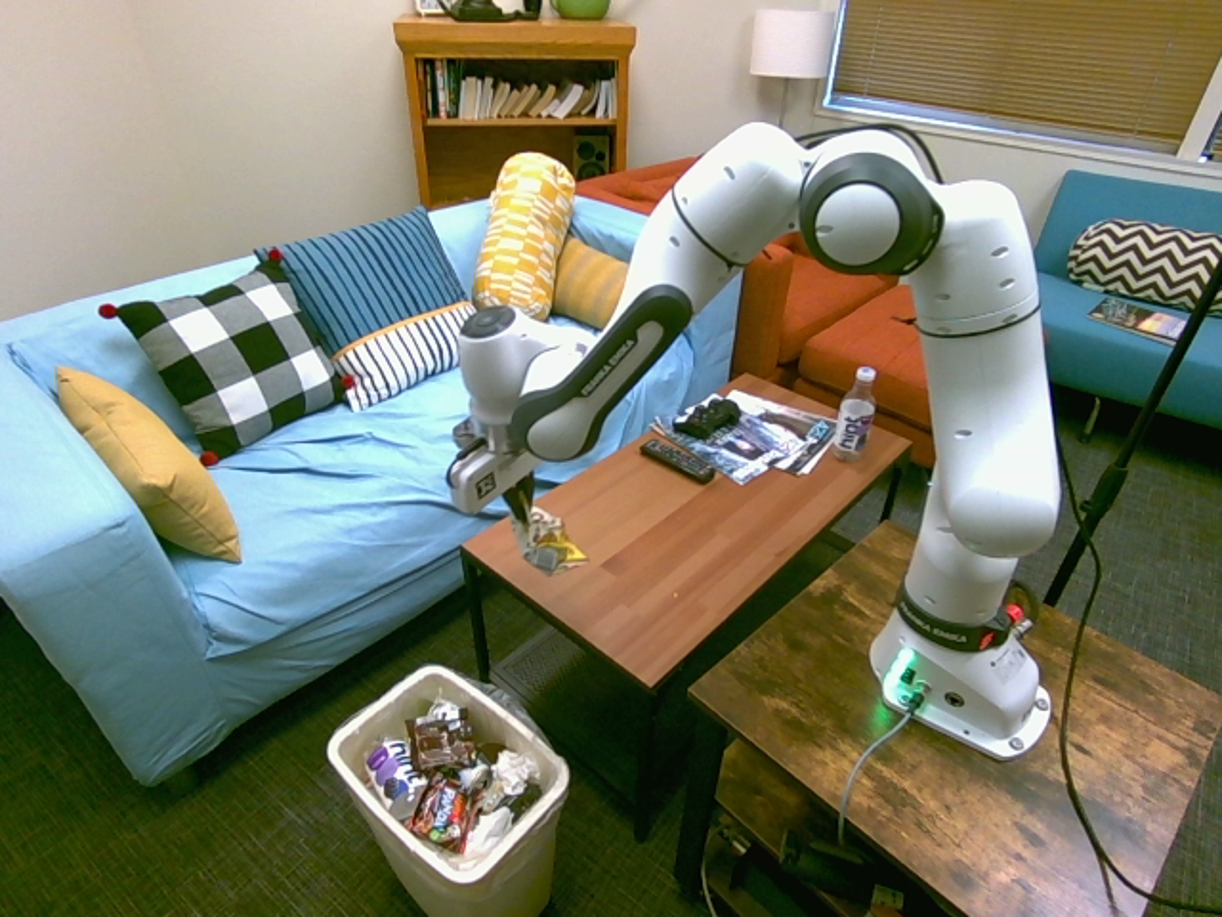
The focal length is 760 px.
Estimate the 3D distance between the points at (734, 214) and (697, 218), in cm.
3.4
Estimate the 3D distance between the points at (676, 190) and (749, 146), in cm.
7.9
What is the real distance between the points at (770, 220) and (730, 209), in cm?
4.4
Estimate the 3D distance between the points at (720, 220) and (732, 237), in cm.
2.1
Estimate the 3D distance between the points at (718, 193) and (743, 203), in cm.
2.5
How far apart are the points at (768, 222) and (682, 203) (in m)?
0.084
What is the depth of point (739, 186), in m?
0.704
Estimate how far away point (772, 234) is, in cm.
74.6
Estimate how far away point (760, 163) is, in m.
0.697
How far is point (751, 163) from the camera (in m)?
0.698
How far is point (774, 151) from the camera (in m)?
0.704
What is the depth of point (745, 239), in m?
0.735
